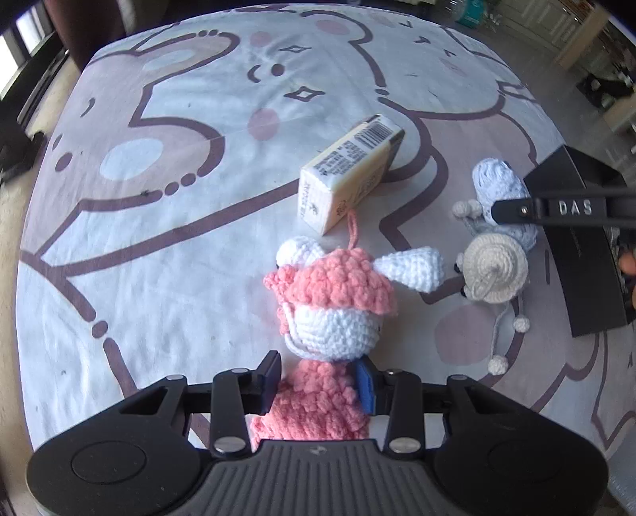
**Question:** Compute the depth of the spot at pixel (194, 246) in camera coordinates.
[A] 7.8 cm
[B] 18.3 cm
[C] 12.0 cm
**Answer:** B

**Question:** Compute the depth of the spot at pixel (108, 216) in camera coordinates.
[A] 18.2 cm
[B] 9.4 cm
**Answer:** A

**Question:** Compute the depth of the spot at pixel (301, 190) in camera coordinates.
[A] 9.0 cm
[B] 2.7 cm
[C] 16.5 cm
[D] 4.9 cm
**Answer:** C

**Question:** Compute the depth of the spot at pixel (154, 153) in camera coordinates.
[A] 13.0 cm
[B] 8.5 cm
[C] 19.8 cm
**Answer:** C

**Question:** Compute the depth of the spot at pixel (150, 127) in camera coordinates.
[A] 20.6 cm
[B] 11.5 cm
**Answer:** A

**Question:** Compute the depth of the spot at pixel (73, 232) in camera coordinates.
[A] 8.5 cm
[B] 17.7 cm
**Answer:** B

